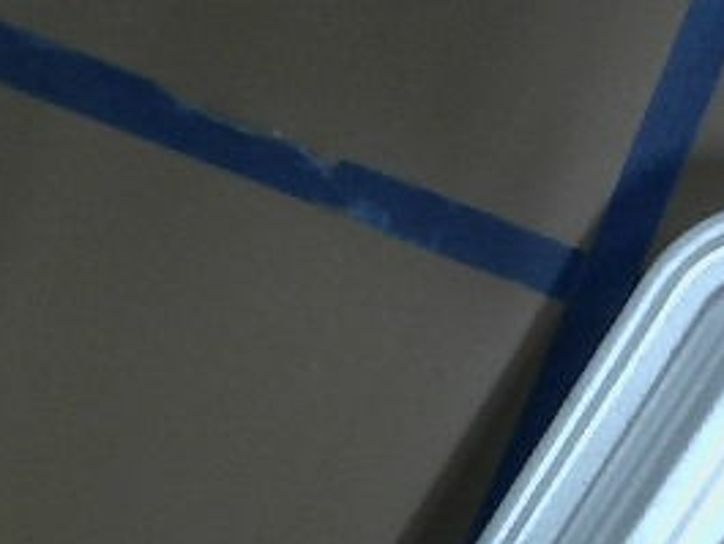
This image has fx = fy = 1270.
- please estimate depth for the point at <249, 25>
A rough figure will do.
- 0.22 meters
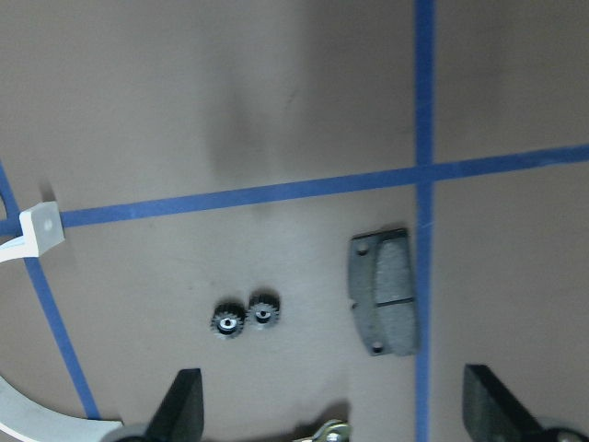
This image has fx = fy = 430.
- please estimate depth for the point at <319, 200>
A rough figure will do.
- 0.25 meters
